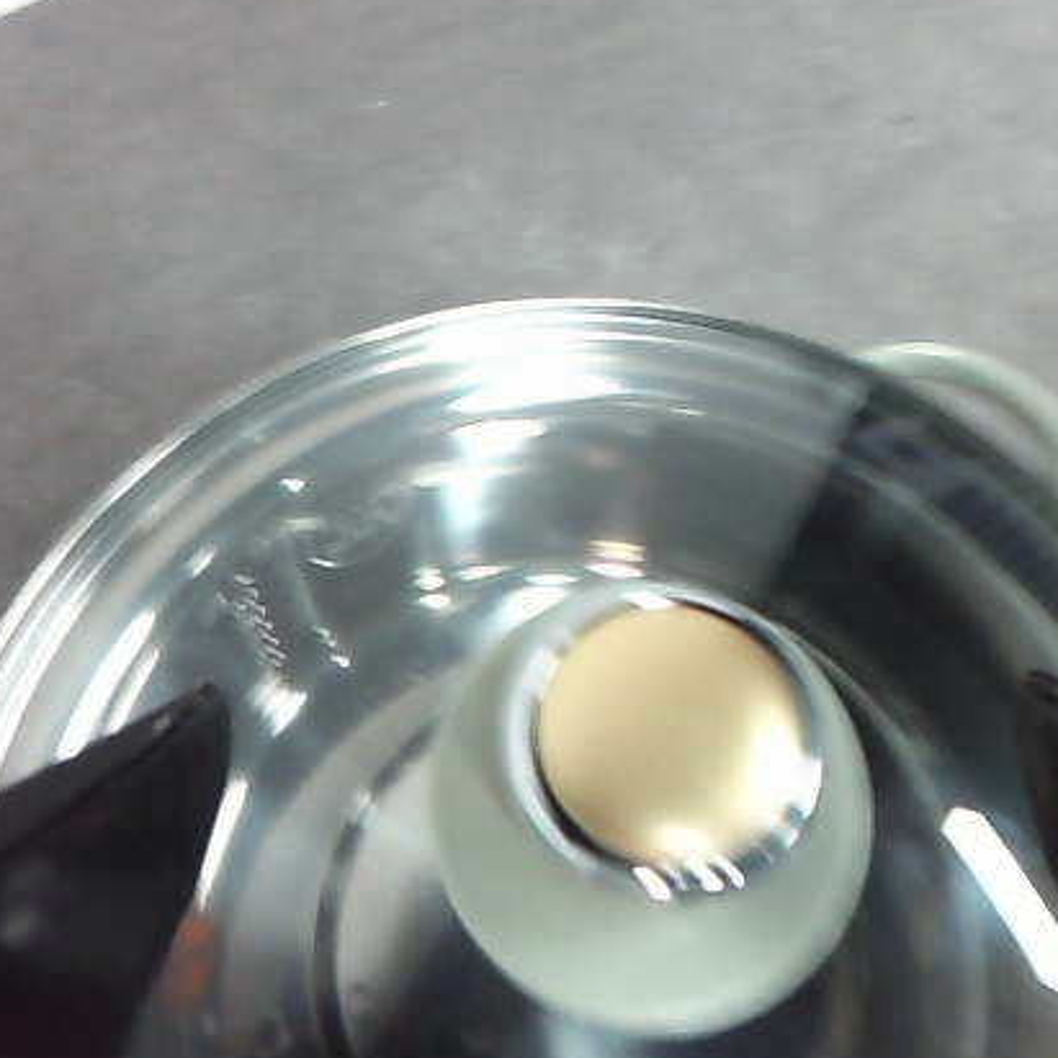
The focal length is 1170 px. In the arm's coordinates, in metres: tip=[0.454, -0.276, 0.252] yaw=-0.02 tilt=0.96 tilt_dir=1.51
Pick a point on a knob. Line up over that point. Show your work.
Knob: pixel (655, 830)
Going straight down, the gripper lands at: (607, 823)
Offset right in the image ≈ 0.007 m
Offset up in the image ≈ -0.001 m
Image right, in the arm's axes = (cos(yaw), sin(yaw)) = (cos(-0.02), sin(-0.02)) = (1.000, -0.020)
Image up, in the arm's axes = (-sin(yaw), cos(yaw)) = (0.020, 1.000)
Move = offset right × image right + offset up × image up = 0.007 × (1.000, -0.020) + (-0.001) × (0.020, 1.000) = (0.007, -0.001) m
New position = tip + move = (0.454, -0.276) + (0.007, -0.001) = (0.461, -0.277) m
Distance to move = √(0.007² + (-0.001)²) = 0.007 m
Lined up before moving (within 0.02 m)? 0.007 < 0.02, so yes
